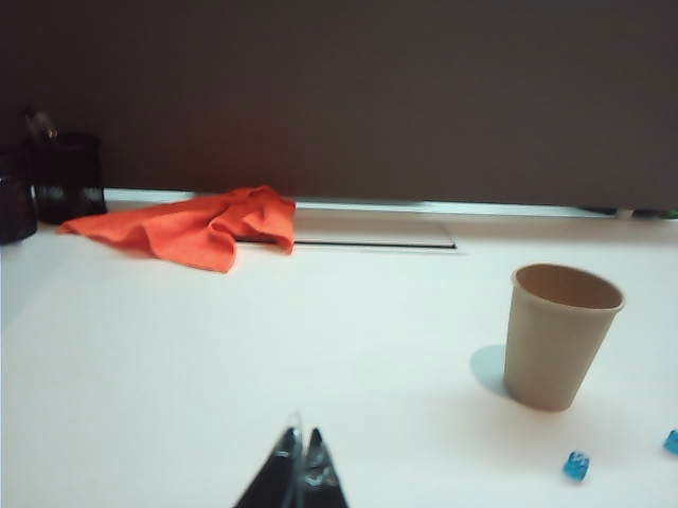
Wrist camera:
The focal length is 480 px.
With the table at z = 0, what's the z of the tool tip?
I'd estimate 0.173 m.
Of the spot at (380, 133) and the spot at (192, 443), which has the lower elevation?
The spot at (192, 443) is lower.
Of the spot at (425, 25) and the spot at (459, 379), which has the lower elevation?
It's the spot at (459, 379).
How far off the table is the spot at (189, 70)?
Its height is 0.189 m.
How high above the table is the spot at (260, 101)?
Its height is 0.155 m.
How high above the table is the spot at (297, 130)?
Its height is 0.119 m.
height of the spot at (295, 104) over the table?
It's 0.154 m up.
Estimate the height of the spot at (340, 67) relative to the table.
Its height is 0.204 m.
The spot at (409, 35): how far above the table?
It's 0.247 m up.
